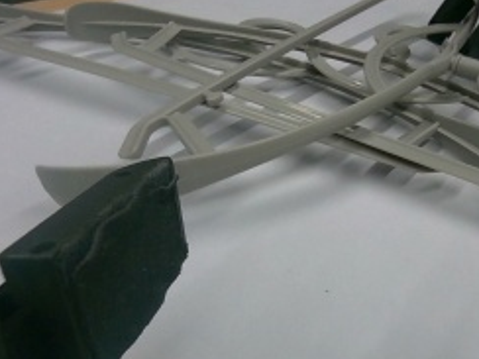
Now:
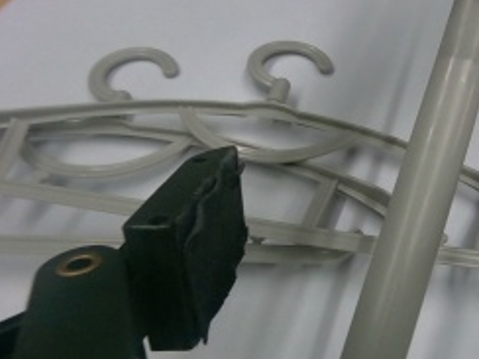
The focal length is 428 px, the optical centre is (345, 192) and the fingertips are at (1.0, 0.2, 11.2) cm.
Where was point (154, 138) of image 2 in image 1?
[275, 64]
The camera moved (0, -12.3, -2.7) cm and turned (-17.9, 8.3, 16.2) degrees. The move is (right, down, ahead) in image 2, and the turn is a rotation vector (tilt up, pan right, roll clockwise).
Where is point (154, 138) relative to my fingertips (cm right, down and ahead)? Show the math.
In image 1: (275, 64)
Lens distortion: small
Corrected for the turn = (275, 64) rotated by (17.9, -8.3, -16.2) degrees = (131, -69)
Parallax in y = -69 - 138 = -207 px
Pixels from centre = -69 - 192 = -261 px
Depth = (focal length × move down - pixels from centre × move ahead) / parallax = (428 × (-12.3) - (-261) × (-2.7)) / (-207) = (-5264.4 - 704.7) / (-207) = -5969.1 / (-207) = 28.8 cm
Right of the camera ≈ -13.0 cm
Down from the camera ≈ -3.7 cm
From the fingertips = (right, down, depth) - fingertips = (-13.0, -3.7, 28.8) - (1.0, 0.2, 11.2) = (-14.0, -3.9, 17.6) cm
Between the fingers? no
